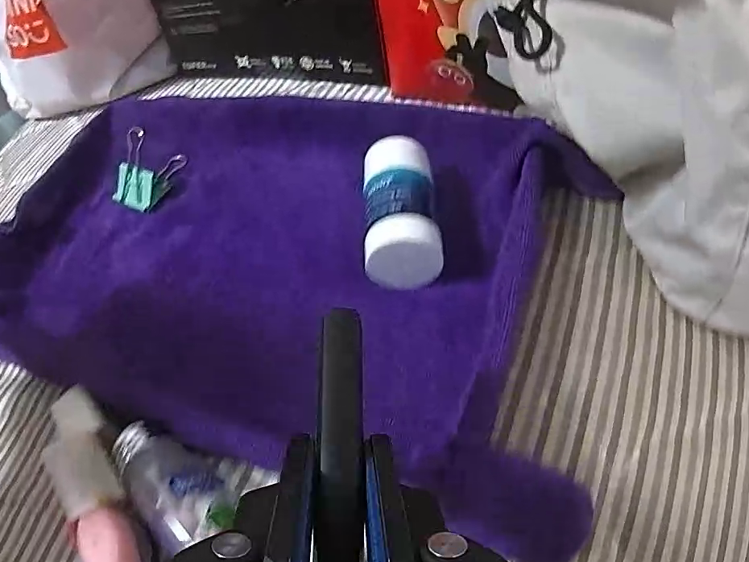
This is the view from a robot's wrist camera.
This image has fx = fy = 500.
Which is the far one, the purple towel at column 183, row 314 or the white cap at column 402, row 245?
the purple towel
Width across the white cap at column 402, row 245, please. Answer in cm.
approx. 3.5 centimetres
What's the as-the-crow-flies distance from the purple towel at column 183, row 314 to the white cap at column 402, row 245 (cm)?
approx. 12.3 centimetres
